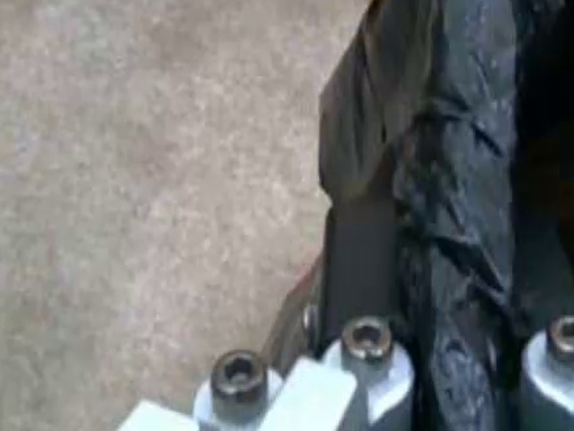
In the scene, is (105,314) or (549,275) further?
(105,314)

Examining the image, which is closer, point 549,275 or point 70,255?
point 549,275

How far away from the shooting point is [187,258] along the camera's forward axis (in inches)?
18.09

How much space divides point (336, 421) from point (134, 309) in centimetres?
36.7

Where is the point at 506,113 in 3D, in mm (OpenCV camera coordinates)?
(36, -12, 100)

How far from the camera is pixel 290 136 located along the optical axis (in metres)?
0.553

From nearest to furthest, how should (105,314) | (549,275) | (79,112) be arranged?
(549,275) → (105,314) → (79,112)

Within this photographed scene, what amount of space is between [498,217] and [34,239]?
1.275ft

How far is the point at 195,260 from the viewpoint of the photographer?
0.462 meters

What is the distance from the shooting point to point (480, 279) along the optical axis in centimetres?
9.1

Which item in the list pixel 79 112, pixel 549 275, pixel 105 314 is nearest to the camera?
pixel 549 275

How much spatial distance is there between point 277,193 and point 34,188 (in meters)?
0.172

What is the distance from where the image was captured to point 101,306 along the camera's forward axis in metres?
0.423

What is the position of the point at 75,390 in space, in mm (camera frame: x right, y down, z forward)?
(-120, 76, 392)

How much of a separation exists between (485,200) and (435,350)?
19 millimetres

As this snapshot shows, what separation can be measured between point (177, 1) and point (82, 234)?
21.8 centimetres

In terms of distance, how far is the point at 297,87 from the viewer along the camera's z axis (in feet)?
1.928

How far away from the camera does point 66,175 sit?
0.465 m

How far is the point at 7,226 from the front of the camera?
0.433 metres

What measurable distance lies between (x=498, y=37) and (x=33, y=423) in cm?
34.2

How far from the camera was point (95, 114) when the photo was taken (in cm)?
50.0

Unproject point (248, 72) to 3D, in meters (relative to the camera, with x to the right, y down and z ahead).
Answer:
(-0.031, -0.095, 0.575)
